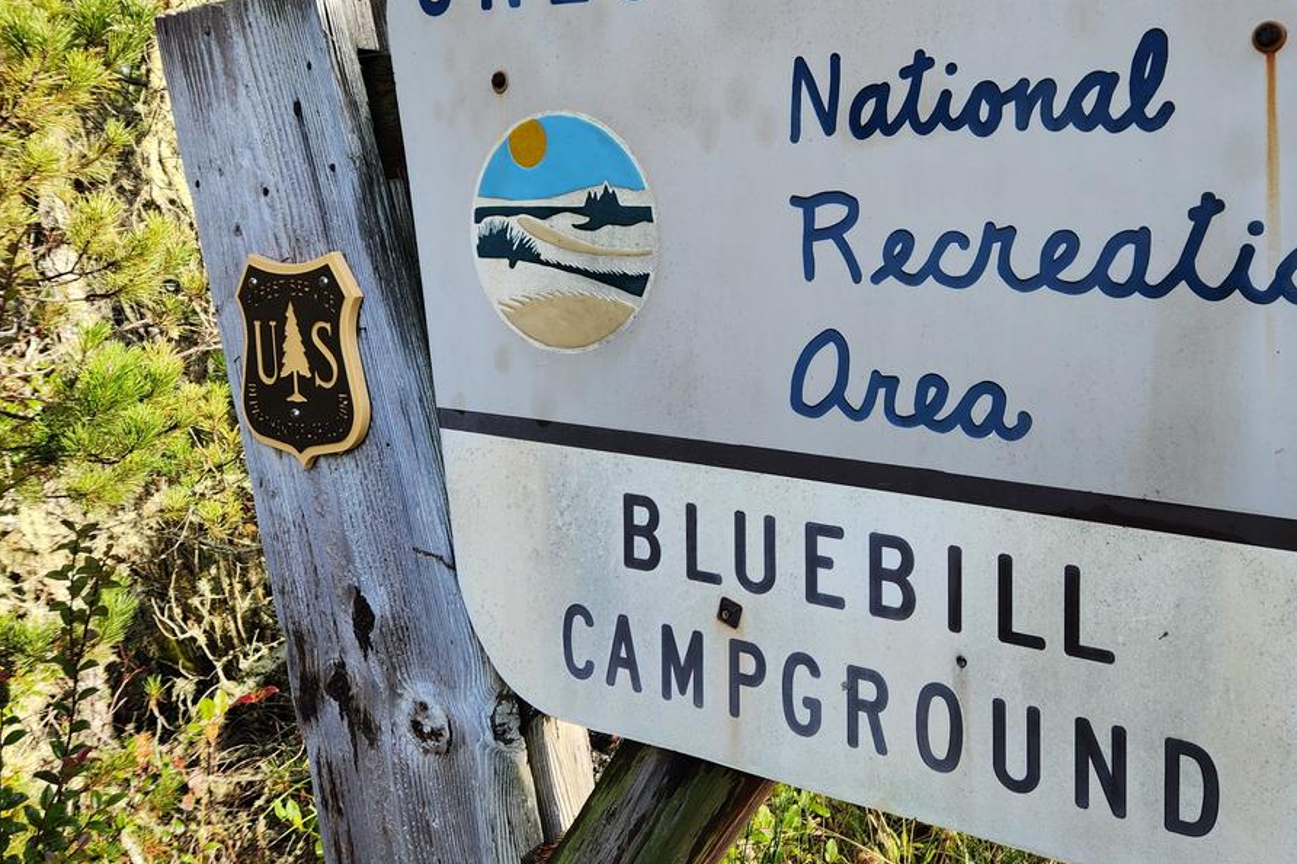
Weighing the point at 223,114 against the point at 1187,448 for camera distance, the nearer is the point at 1187,448.
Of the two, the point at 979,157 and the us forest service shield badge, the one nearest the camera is the point at 979,157.
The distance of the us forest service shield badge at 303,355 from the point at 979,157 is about 24.3 inches.
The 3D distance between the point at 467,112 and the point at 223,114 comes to 10.5 inches.
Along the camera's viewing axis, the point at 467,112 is 38.2 inches out.
